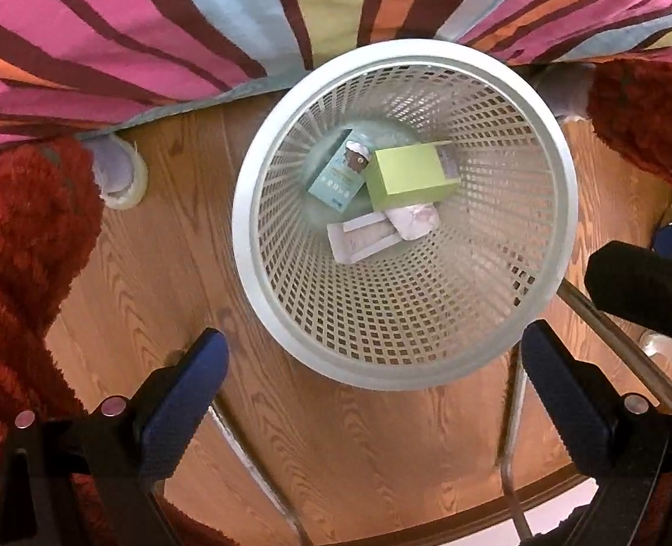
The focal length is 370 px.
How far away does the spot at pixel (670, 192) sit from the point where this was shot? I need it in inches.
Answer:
roughly 19.1 inches
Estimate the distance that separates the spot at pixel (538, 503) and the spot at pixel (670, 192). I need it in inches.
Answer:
roughly 31.3 inches
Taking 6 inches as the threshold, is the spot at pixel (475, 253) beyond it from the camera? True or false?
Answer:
true
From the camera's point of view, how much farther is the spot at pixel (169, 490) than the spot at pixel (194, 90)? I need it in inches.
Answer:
roughly 15.1 inches
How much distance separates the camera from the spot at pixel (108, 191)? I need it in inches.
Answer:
roughly 14.4 inches
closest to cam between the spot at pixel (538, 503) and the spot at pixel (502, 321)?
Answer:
the spot at pixel (502, 321)
